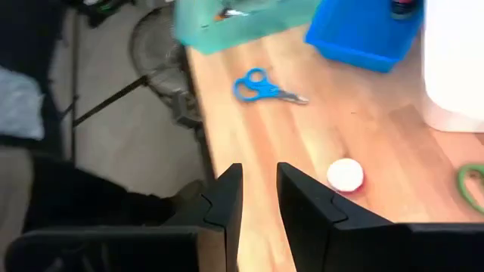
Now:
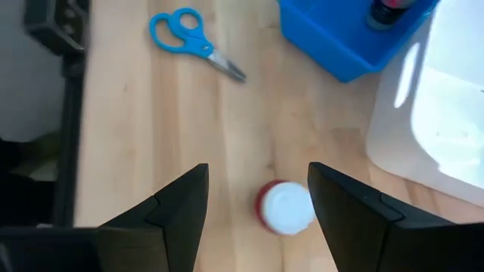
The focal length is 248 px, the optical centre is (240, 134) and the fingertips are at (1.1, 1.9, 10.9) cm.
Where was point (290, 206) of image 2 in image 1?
[346, 173]
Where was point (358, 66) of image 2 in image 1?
[384, 62]
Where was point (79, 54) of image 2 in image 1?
[199, 124]
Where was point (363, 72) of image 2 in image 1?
[392, 63]
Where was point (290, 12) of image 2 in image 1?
[320, 46]
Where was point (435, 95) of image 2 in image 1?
out of view
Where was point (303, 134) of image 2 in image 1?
[364, 125]
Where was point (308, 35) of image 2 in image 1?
[340, 54]
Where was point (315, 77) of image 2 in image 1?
[360, 78]
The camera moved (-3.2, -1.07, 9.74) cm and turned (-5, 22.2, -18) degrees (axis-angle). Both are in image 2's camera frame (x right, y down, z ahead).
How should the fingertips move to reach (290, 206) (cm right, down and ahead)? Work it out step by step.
In image 1: (346, 173)
Lens distortion: small
Without the rotation = (346, 173) rotated by (5, -22.2, 18) degrees = (233, 163)
Shift in x = 233 - 290 = -57 px
Pixels from centre = 233 - 240 = -7 px
Depth = (focal length * move right - pixels from centre * move ahead) / shift = (248 * (-3.2) - (-7) * 9.74) / (-57) = (-793.6 - (-68.18)) / (-57) = -725.42 / (-57) = 12.7 cm
Right of the camera = (x - centre x) * depth / focal length = (290 - 240) * 12.7 / 248 = 2.6 cm
Down from the camera = (y - centre y) * depth / focal length = (206 - 134) * 12.7 / 248 = 3.7 cm
From the fingertips = (right, down, depth) - fingertips = (2.6, 3.7, 12.7) - (1.1, 1.9, 10.9) = (1.5, 1.8, 1.8) cm
Would the fingertips close on that exact spot? no
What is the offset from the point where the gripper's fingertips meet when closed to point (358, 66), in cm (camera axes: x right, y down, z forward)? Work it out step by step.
In image 1: (384, 62)
Lens distortion: small
Without the rotation = (384, 62) rotated by (5, -22.2, 18) degrees = (293, 79)
Shift in x = 293 - 358 = -65 px
Pixels from centre = 293 - 240 = 53 px
Depth = (focal length * move right - pixels from centre * move ahead) / shift = (248 * (-3.2) - 53 * 9.74) / (-65) = (-793.6 - 516.22) / (-65) = -1309.82 / (-65) = 20.2 cm
Right of the camera = (x - centre x) * depth / focal length = (358 - 240) * 20.2 / 248 = 9.6 cm
Down from the camera = (y - centre y) * depth / focal length = (66 - 134) * 20.2 / 248 = -5.5 cm
From the fingertips = (right, down, depth) - fingertips = (9.6, -5.5, 20.2) - (1.1, 1.9, 10.9) = (8.5, -7.4, 9.3) cm
Would the fingertips close on that exact spot? no
